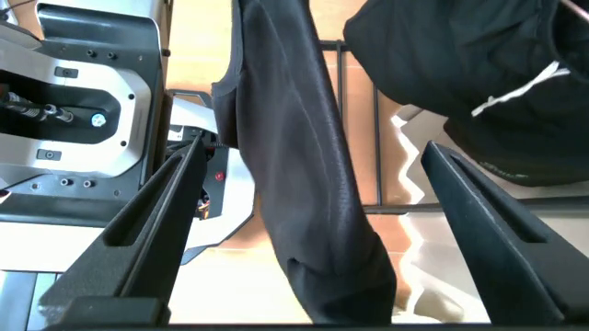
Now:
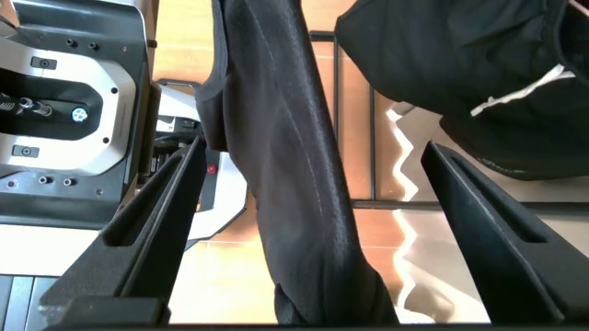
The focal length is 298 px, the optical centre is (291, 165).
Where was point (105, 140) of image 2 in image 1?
[122, 143]
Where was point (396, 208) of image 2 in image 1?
[402, 212]
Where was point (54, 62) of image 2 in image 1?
[76, 71]
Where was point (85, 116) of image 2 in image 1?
[103, 121]
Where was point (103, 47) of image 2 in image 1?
[121, 56]
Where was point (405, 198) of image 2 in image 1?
[411, 202]
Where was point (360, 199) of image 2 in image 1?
[367, 205]
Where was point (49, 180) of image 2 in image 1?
[70, 182]
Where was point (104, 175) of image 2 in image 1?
[121, 177]
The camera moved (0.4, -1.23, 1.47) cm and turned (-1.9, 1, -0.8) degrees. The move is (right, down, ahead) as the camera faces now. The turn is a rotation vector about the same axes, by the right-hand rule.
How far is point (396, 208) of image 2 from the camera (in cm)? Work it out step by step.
Match in image 1: (402, 212)
Lens distortion: small
Without the rotation = (402, 212) rotated by (1.9, -1, 0.8) degrees = (395, 203)
Parallax in y = 203 - 208 = -5 px, too small to triangulate
Depth by eye: about 126.2 cm
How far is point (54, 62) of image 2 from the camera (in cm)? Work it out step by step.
Match in image 1: (76, 71)
Lens distortion: small
Without the rotation = (76, 71) rotated by (1.9, -1, 0.8) degrees = (67, 56)
Parallax in x = 67 - 54 = 13 px
Pixels from centre = 67 - 291 = -224 px
Depth = (focal length * move right - pixels from centre * move ahead) / parallax = (298 * 0.4 - (-224) * 1.47) / 13 = (119.2 - (-329.28)) / 13 = 448.48 / 13 = 34.5 cm
